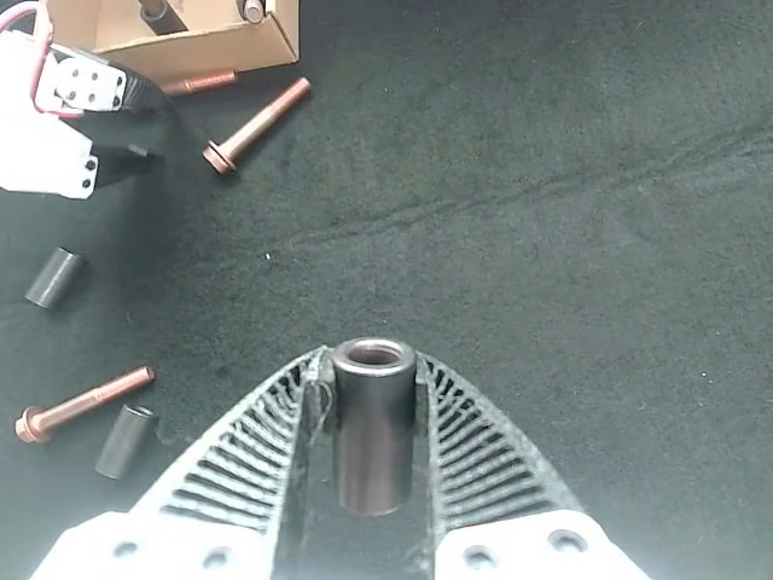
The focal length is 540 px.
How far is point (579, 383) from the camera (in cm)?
25.1
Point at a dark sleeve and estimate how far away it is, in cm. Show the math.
Location: (371, 435)
Edges: (375, 338), (375, 515)
Apparent span = 515 - 338 = 177 px
Real span ≈ 4.2 cm
Distance from the camera = focal length · real span / apparent span = 540 · 4.2 / 177 = 12.8 cm
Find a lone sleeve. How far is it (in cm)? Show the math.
Location: (54, 277)
Edges: (37, 304), (72, 252)
Apparent span = √((72 - 37)² + (304 - 252)²) = 63 px
Real span ≈ 3.4 cm
Distance from the camera = focal length · real span / apparent span = 540 · 3.4 / 63 = 29.1 cm
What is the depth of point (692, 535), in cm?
22.6
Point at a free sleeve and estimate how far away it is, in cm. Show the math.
Location: (126, 440)
Edges: (109, 433), (138, 449)
Apparent span = √((138 - 109)² + (449 - 433)²) = 33 px
Real span ≈ 1.6 cm
Distance from the camera = focal length · real span / apparent span = 540 · 1.6 / 33 = 26.2 cm
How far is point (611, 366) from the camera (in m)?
0.250
